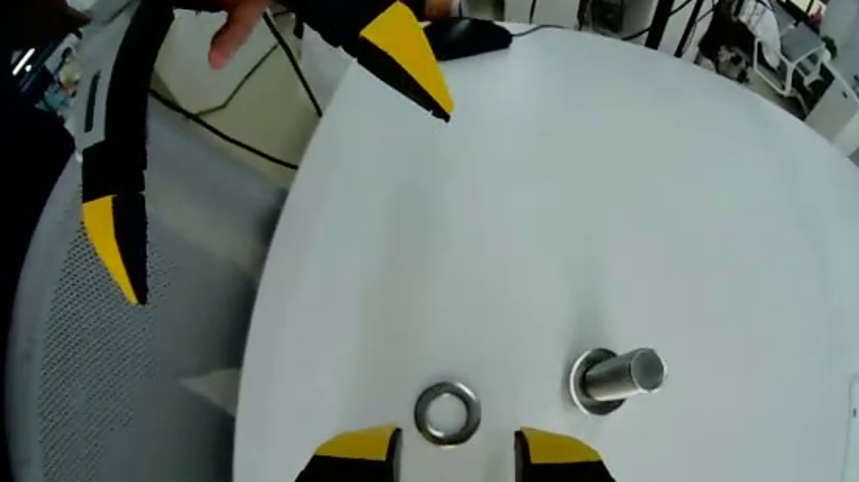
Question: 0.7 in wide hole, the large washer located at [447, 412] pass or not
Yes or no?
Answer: no

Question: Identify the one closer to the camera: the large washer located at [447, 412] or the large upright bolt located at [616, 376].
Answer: the large upright bolt

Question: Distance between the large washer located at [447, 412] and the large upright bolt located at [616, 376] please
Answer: Best guess: 87 mm.

